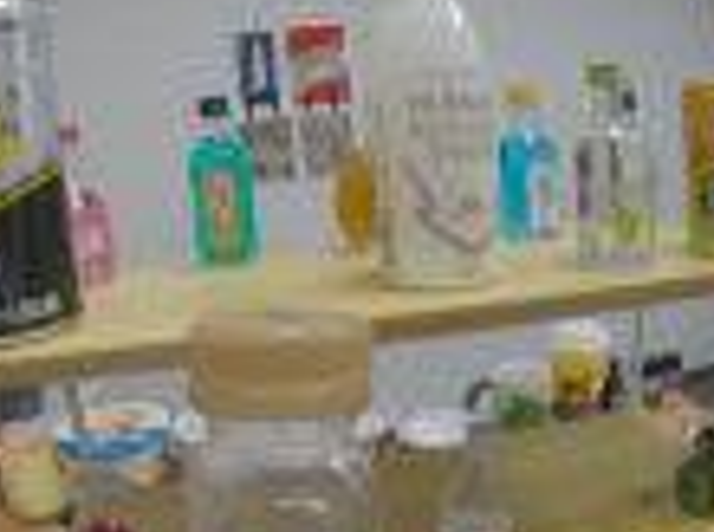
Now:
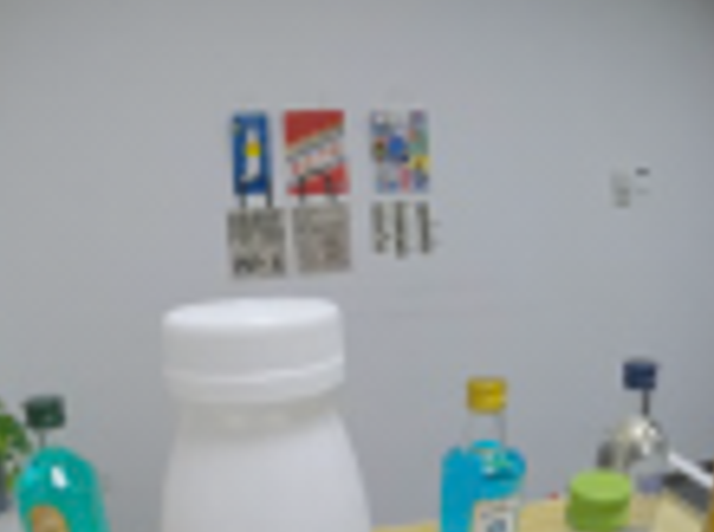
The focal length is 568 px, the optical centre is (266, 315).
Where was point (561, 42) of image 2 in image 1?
out of view
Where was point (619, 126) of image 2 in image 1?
[605, 42]
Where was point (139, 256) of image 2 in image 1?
[154, 169]
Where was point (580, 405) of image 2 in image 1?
hidden
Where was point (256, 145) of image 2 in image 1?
[262, 60]
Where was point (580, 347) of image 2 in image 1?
hidden
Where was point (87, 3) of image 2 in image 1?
out of view
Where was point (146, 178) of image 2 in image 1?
[157, 95]
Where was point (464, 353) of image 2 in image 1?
hidden
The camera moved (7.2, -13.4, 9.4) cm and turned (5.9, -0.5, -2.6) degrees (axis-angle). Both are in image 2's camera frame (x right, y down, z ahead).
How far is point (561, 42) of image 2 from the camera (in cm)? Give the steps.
In image 1: out of view, so can't triangulate
Depth by eye ≈ 185.5 cm
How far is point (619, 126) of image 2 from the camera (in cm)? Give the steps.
In image 1: (605, 42)
Lens distortion: too large to triangulate
Depth by eye ≈ 190.7 cm
